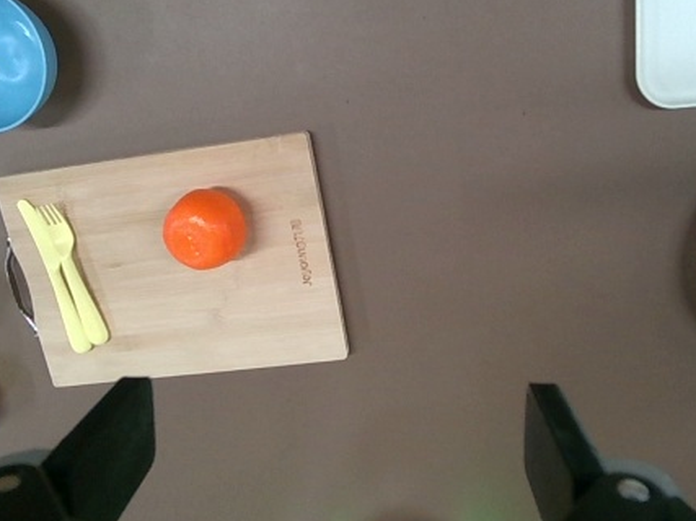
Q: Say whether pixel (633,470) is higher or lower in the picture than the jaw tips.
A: lower
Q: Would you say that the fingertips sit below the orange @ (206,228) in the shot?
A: yes
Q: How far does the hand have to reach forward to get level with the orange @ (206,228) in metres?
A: 0.403 m
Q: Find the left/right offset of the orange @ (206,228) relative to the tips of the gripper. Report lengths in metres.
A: left by 0.147 m
